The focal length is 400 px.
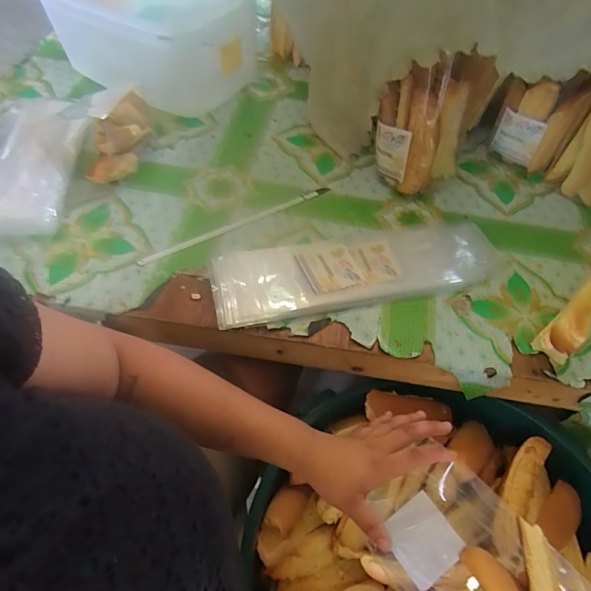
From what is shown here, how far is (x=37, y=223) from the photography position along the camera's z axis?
53.2 centimetres

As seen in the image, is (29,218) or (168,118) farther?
(168,118)

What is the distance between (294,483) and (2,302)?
1.221 feet

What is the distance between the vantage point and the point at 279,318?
475mm

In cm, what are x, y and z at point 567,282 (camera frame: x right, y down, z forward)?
(36.8, -1.7, 52.8)

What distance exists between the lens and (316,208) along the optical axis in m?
0.613

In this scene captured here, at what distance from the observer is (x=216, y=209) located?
0.606 m

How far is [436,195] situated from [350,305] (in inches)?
10.18

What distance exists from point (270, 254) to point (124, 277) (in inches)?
7.27

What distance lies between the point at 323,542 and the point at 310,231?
1.326ft

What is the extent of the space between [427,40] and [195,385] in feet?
1.582

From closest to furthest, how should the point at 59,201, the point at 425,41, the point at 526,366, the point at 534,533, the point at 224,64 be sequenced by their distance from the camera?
the point at 534,533 < the point at 526,366 < the point at 425,41 < the point at 59,201 < the point at 224,64

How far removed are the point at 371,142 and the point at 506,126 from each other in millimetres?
210

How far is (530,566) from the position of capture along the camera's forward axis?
0.877ft

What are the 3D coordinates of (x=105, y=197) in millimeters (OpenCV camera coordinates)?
(-269, -138, 598)

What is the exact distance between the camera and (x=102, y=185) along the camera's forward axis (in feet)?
1.996

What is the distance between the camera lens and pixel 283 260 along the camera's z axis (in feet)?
1.671

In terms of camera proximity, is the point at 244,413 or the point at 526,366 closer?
the point at 244,413

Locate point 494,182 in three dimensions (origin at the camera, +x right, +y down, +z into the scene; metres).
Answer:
(0.326, -0.184, 0.657)

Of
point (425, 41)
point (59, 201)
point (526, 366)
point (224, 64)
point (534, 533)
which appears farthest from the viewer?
point (224, 64)

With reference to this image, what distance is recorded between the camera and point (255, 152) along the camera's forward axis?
0.678 meters

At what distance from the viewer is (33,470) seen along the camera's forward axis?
168 mm

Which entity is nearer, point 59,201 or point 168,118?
point 59,201
